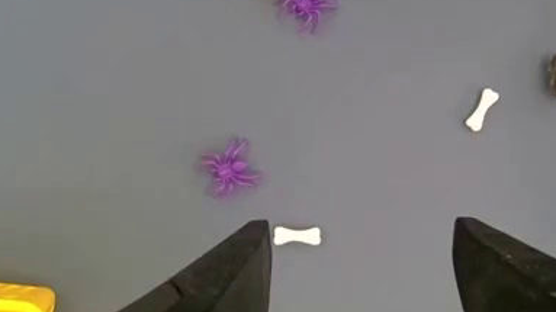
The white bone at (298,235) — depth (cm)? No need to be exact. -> Approximately 25 cm.
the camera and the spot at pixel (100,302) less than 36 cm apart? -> Yes.
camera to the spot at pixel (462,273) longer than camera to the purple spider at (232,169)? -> No.
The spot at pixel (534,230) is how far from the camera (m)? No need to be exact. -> Approximately 0.27 m.
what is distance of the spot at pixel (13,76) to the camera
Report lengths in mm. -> Approximately 232 mm.
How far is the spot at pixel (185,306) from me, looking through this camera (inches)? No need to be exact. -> Approximately 3 in.
